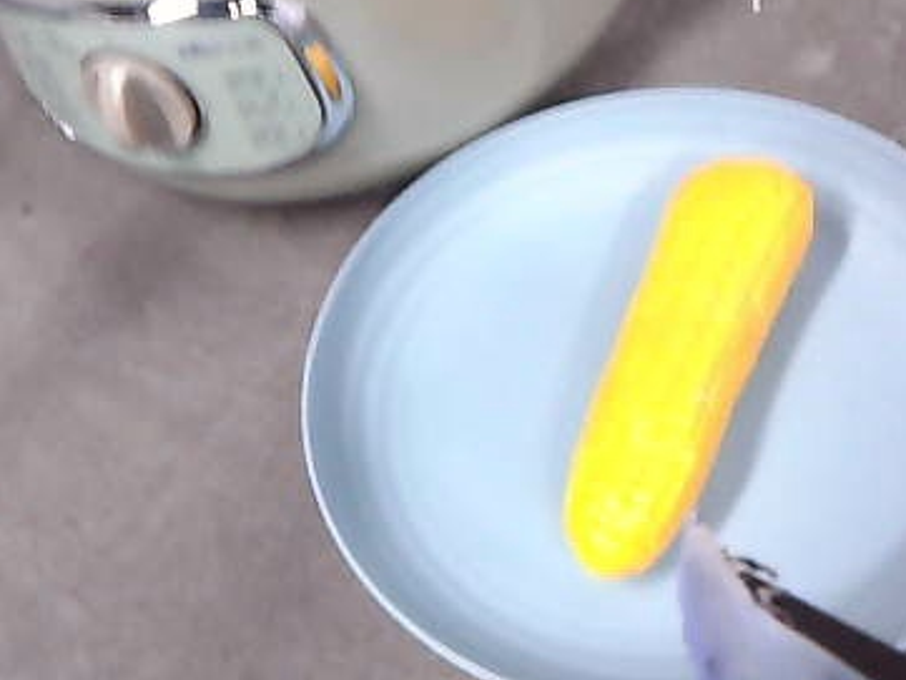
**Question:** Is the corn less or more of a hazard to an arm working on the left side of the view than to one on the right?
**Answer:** less

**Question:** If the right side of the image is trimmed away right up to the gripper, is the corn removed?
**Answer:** yes

